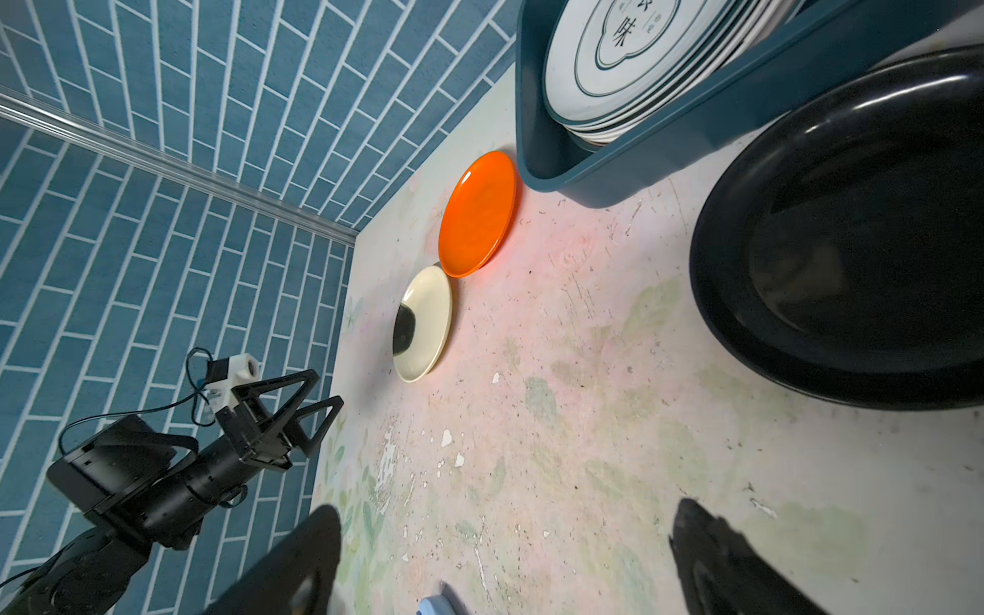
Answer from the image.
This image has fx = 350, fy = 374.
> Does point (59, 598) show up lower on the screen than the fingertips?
Yes.
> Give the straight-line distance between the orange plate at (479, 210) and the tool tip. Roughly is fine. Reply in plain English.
Straight-line range from the fingertips to the orange plate at (479, 210): 39 cm.
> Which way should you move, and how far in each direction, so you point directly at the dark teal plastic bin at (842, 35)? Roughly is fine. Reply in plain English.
The in-plane displacement between the gripper axis and the dark teal plastic bin at (842, 35) amounts to 15 cm right and 12 cm up.
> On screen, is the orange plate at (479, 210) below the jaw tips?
No.
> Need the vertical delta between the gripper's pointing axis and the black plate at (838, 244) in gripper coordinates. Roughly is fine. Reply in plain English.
The up/down offset of the black plate at (838, 244) from the tool axis, in the tool frame, is 4 cm up.
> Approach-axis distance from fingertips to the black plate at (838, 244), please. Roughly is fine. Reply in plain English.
Measured along the approach axis, the fingertips are short of the black plate at (838, 244) by 11 cm.
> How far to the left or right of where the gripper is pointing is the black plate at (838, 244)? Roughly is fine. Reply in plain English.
In the left-right direction, the black plate at (838, 244) is displaced from the claw by 17 cm right.
